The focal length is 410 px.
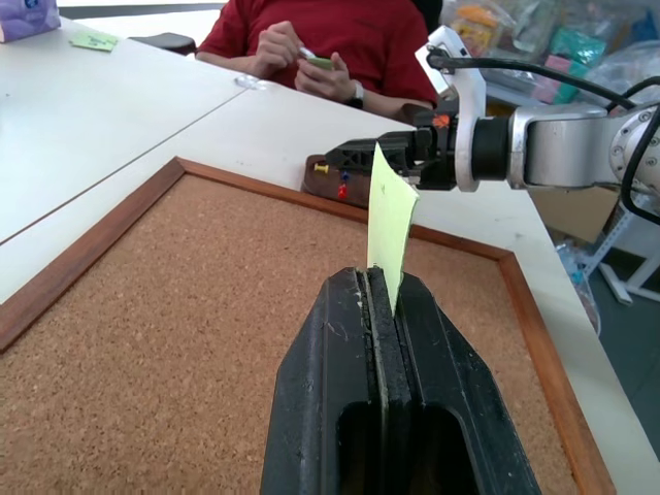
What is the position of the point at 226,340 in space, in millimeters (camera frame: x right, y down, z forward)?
(-53, 47, 209)

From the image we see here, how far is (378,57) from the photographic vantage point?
2.933ft

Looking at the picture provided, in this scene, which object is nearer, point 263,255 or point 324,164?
point 263,255

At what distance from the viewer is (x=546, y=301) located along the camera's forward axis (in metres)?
0.339

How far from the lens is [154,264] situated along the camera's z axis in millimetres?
240

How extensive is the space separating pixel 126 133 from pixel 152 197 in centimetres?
14.2

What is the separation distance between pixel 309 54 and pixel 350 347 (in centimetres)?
80.4

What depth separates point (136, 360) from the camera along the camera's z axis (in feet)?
0.614

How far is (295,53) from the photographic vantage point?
754 millimetres

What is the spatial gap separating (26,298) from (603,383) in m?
0.355

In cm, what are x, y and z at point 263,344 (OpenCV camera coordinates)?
(-3.5, 5.0, 21.4)

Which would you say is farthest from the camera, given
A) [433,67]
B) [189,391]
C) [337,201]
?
[337,201]

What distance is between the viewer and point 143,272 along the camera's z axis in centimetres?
23.3

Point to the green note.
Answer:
(391, 221)

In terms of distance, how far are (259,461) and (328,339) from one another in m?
0.126

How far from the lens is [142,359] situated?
0.189 metres

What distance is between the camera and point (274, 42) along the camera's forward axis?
736 mm

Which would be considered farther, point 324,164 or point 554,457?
point 324,164
